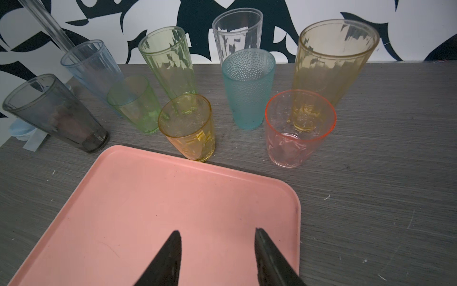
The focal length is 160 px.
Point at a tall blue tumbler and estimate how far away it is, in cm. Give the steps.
Pixel: (91, 67)
Opposite edges: (84, 85), (112, 56)
Size in the image = √((112 − 84)² + (85 − 56)²) = 40 px
Actual size ≈ 7.8 cm
Depth = focal length × actual size / size in the image = 160 × 7.8 / 40 = 31.2 cm
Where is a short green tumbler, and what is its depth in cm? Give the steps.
Pixel: (135, 104)
Opposite edges: (126, 117), (152, 88)
Size in the image = √((152 − 126)² + (117 − 88)²) = 39 px
Actual size ≈ 7.0 cm
Depth = focal length × actual size / size in the image = 160 × 7.0 / 39 = 28.7 cm
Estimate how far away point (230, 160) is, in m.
0.288
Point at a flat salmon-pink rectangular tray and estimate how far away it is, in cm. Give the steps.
Pixel: (158, 212)
Opposite edges: (56, 215), (300, 215)
Size in the image = 300 − 56 = 244 px
Actual size ≈ 39.7 cm
Depth = focal length × actual size / size in the image = 160 × 39.7 / 244 = 26.0 cm
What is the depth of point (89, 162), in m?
0.343
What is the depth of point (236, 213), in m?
0.237
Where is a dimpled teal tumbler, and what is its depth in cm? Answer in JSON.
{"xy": [248, 92], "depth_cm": 23.3}
